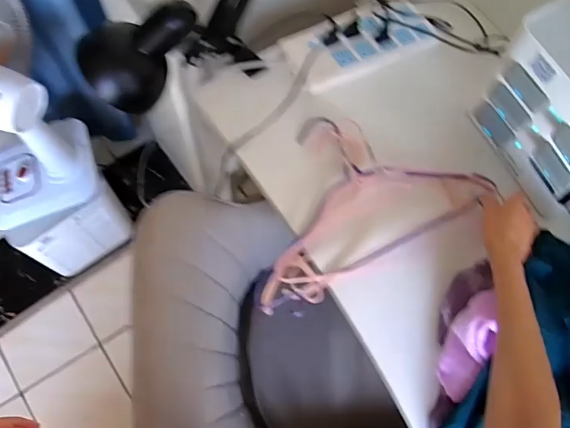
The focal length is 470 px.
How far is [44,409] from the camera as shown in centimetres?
116.0

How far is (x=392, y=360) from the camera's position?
57.9cm

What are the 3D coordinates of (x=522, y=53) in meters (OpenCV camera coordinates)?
(0.330, -0.223, 0.543)

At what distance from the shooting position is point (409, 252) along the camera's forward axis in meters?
0.609

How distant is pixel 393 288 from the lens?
0.599 metres

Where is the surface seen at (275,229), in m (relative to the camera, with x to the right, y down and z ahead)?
(-0.019, 0.029, 0.896)

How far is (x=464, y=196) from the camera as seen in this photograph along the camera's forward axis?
682mm

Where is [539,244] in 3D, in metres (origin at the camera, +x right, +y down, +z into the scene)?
(0.367, 0.023, 0.592)

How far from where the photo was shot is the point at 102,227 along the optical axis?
1.142 m

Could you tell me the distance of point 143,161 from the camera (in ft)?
4.633

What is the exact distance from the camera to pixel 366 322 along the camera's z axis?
0.588 metres

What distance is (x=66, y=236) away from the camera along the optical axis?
1071mm
